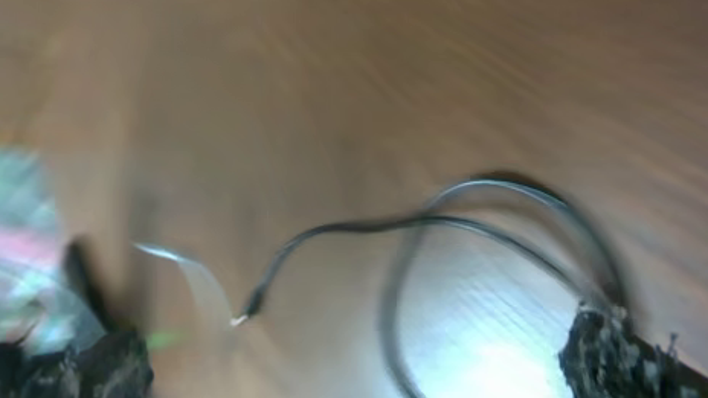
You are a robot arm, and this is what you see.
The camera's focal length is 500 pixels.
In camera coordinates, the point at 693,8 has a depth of 203mm.
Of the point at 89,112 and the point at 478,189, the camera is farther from the point at 89,112.
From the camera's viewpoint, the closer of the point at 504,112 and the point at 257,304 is the point at 504,112.
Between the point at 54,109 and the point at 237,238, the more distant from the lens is the point at 54,109.
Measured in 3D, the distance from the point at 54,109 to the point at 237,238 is 607mm.
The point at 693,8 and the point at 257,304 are 336mm apart.
